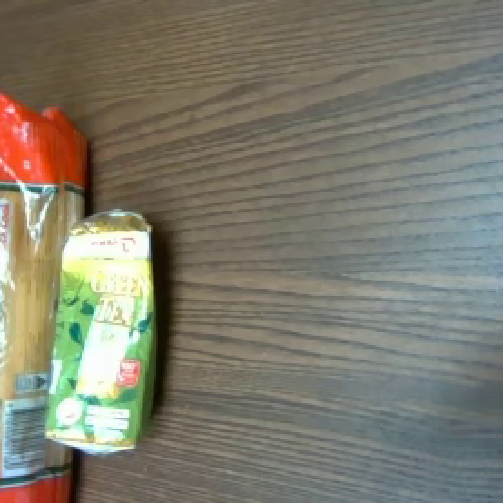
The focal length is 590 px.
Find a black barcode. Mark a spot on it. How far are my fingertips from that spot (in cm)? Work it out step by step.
Where the fingertips would meet: at (256, 408), depth ~ 9.5 cm
Black barcode: at (22, 456), depth ~ 35.1 cm
Ahead = object depth - fingertip depth = 35.1 - 9.5 = 25.6 cm
Right of the fingertips ~ -14.1 cm
Down from the fingertips ~ 12.4 cm
Total distance = sqrt(ahead**2 + right**2 + down**2) = sqrt(25.6**2 + (-14.1)**2 + 12.4**2) = 31.7 cm
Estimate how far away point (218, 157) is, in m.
0.38
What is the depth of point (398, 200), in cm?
32.6
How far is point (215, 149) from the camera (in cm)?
38.1
